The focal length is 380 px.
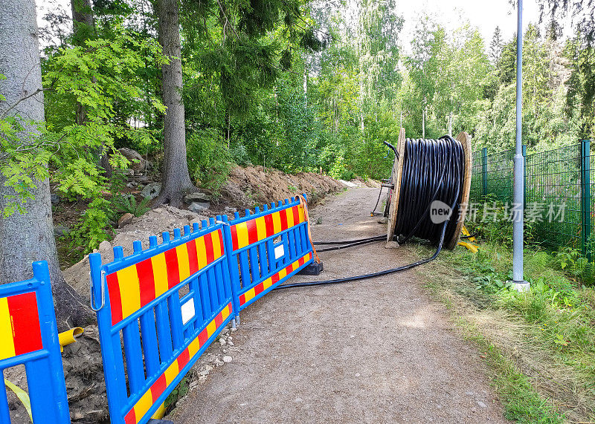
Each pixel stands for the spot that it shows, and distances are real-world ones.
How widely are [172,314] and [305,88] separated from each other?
24.9 metres

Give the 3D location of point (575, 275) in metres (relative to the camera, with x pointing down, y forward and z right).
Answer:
(0.95, 5.79, 4.18)

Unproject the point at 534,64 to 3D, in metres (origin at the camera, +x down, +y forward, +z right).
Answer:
(-13.69, 35.56, 21.91)

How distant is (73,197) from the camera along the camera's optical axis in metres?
8.89

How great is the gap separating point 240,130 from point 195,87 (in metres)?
7.25

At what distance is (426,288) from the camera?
5.04 metres

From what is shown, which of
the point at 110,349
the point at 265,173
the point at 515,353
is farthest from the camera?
the point at 265,173

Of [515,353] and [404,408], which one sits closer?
[404,408]

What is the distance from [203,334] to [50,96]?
507 centimetres

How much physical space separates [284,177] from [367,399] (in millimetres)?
13827

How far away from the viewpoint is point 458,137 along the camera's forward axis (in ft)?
24.0

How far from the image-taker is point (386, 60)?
100.0 ft

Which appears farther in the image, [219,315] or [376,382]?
[219,315]

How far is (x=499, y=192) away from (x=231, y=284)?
7444 mm

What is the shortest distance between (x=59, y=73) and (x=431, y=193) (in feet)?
18.5

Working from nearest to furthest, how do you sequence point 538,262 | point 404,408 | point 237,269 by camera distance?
point 404,408
point 237,269
point 538,262

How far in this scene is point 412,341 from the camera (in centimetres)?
357

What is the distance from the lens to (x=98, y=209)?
22.9 ft

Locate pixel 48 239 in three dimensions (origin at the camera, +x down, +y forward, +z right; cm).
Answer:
(27, 375, -243)

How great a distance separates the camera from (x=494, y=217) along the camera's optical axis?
8258 millimetres

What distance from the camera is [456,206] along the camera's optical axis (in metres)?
6.64

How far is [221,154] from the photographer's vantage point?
10875 millimetres

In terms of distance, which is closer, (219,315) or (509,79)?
(219,315)
